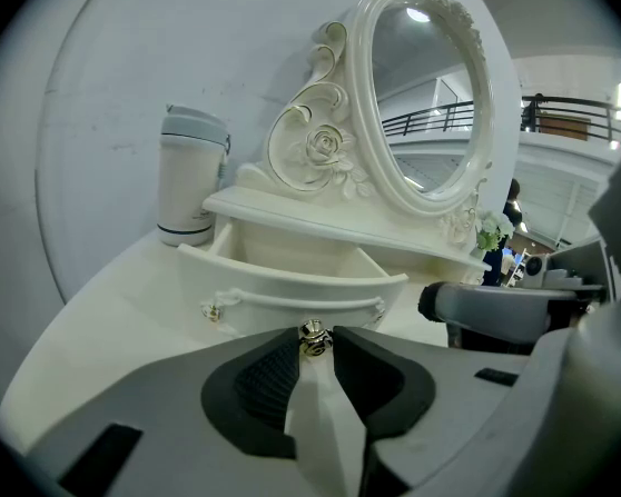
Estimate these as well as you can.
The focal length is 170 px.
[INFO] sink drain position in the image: no sink drain in view
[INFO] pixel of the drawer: 295,281
